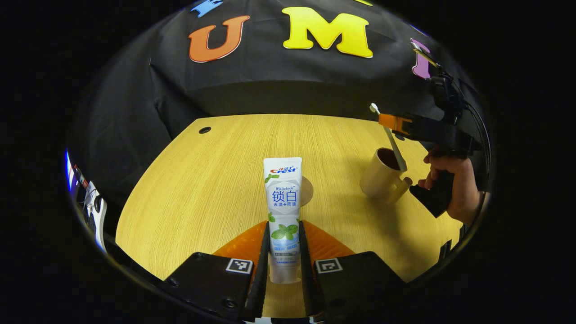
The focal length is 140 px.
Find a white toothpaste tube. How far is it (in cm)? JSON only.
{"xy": [282, 169], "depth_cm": 12.8}
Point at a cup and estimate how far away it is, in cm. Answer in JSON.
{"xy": [383, 185], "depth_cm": 23.0}
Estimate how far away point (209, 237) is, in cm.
20.6
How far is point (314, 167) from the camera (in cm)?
34.1
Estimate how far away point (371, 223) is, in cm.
22.7
